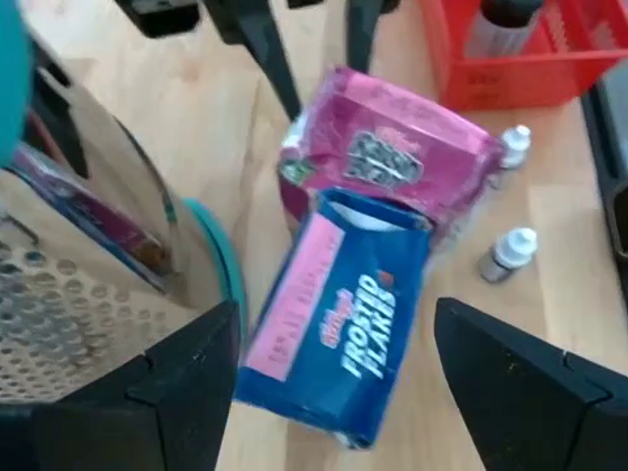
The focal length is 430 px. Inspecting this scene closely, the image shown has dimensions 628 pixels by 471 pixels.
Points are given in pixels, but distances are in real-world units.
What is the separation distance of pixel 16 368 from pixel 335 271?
0.113 m

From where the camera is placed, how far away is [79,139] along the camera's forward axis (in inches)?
5.03

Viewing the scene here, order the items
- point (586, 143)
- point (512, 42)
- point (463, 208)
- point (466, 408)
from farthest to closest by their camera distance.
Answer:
point (586, 143) > point (512, 42) > point (463, 208) > point (466, 408)

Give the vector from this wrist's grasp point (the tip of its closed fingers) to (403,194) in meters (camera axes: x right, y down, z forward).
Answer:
(0.026, -0.035, 0.040)

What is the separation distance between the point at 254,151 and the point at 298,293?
0.628ft

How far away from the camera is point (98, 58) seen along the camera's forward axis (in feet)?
1.109

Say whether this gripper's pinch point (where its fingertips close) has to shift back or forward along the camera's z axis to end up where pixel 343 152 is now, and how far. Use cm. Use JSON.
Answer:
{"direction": "forward", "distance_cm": 5.0}

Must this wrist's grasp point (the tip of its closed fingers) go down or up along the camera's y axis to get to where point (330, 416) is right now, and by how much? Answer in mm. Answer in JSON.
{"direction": "down", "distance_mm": 27}

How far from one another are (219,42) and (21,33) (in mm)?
270

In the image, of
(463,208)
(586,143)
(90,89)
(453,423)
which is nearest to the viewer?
(463,208)

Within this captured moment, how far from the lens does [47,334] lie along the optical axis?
13.3cm

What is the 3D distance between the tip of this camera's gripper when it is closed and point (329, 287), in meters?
0.017

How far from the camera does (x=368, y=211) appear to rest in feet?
0.452

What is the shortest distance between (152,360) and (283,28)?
0.333 meters

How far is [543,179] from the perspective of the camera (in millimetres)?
279

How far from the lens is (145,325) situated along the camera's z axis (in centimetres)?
16.6

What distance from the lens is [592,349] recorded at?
0.235 m

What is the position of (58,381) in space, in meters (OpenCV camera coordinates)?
(-0.097, 0.056, 0.155)

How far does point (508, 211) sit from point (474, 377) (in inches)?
8.20

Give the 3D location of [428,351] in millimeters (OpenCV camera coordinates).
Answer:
(63, 64, 236)

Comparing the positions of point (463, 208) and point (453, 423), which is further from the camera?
point (453, 423)

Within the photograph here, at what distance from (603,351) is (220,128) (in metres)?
0.274

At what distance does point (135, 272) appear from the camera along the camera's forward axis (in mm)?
148

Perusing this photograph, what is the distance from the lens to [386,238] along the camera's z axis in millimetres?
136

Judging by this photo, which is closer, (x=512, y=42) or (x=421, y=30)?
(x=512, y=42)

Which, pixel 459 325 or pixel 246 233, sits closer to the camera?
pixel 459 325

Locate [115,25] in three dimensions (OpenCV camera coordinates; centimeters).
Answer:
(-17.0, -17.9, 35.4)
